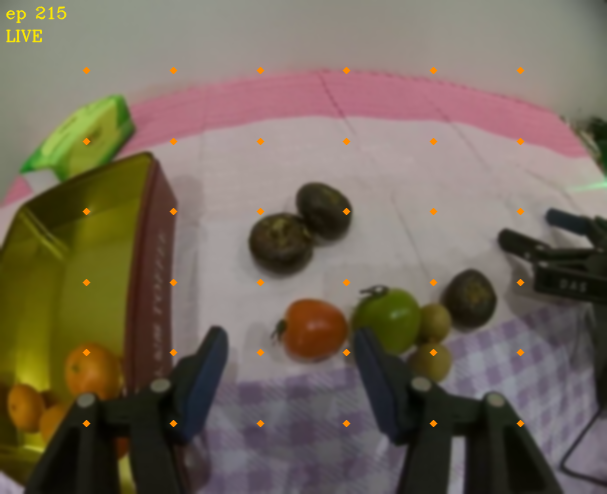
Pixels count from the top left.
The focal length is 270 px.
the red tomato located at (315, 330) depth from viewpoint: 0.125 metres
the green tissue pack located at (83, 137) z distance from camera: 0.198 metres
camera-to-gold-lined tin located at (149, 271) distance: 0.133 metres
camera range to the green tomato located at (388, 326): 0.122 metres
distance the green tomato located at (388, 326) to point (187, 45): 0.416 metres
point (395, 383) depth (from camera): 0.074 metres
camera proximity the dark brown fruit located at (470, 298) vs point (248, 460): Point (248, 460)
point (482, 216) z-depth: 0.201 metres
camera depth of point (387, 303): 0.127 metres
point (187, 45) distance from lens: 0.281 metres
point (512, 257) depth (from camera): 0.178 metres
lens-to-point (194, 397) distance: 0.071 metres
